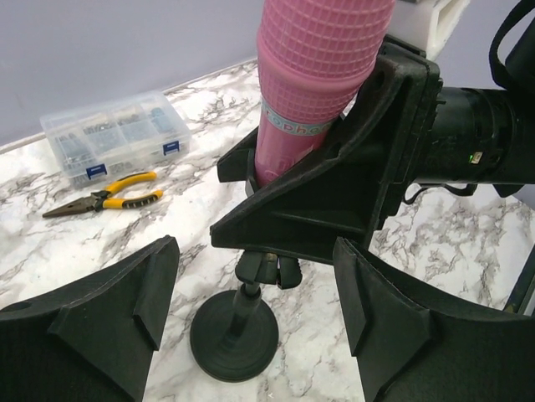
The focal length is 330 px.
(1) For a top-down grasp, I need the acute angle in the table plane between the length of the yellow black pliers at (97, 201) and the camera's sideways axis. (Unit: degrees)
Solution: 26
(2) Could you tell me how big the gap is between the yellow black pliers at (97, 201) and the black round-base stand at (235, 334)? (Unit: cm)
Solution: 17.3
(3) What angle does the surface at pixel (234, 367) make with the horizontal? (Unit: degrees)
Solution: 4
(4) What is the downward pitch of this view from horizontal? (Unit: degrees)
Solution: 52
